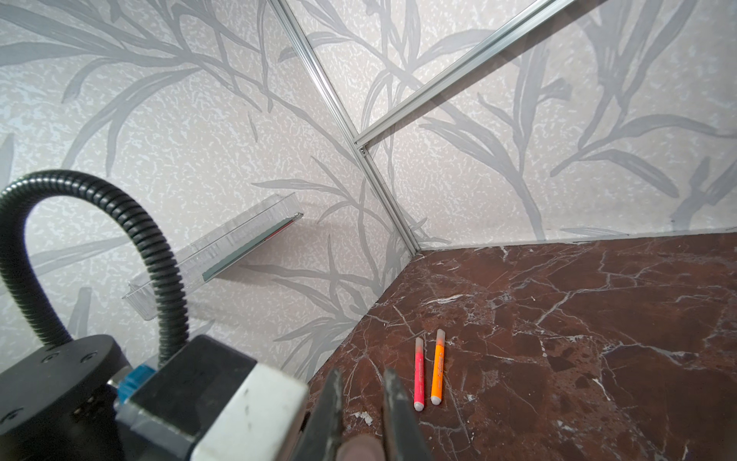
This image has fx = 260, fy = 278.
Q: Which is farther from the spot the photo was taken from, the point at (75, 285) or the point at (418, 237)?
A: I think the point at (418, 237).
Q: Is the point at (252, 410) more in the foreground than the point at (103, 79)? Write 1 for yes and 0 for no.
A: 1
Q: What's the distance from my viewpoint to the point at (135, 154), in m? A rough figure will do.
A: Around 0.54 m.
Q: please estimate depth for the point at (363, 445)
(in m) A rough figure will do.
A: I'd say 0.06 m.
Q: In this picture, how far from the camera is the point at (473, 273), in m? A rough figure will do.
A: Maybe 0.61 m.
